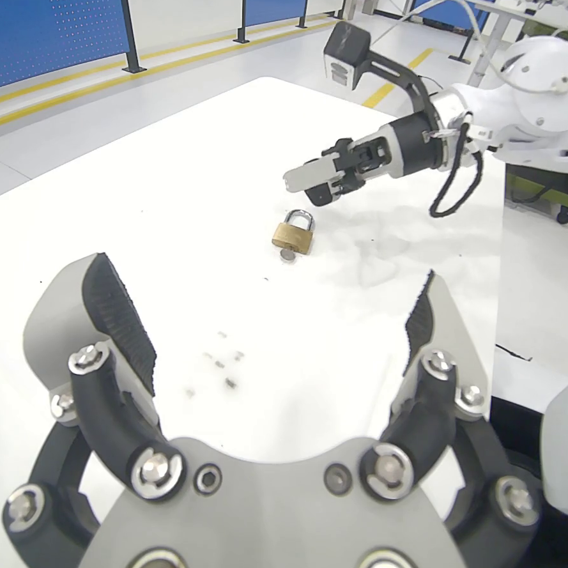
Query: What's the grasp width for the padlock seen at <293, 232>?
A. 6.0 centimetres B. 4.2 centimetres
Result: B.
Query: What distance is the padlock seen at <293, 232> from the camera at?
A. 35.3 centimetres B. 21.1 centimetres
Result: A.
